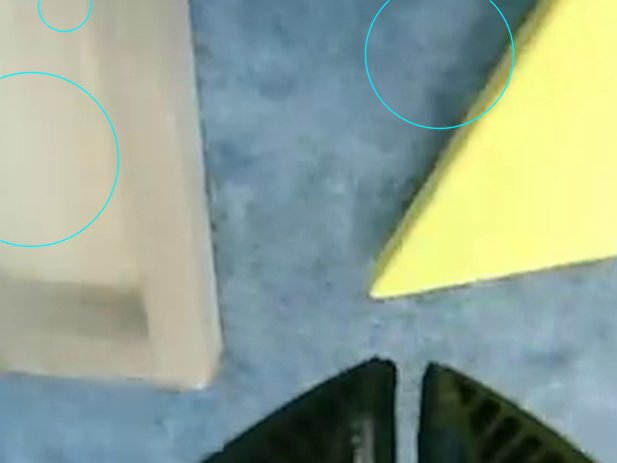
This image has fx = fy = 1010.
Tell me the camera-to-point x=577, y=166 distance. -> 13 cm
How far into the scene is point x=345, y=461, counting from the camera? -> 11 cm
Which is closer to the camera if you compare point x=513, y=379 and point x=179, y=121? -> point x=179, y=121
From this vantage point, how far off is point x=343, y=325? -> 17 cm
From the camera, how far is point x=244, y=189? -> 16 cm
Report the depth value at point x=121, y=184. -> 16 cm
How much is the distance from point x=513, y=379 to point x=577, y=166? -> 5 cm
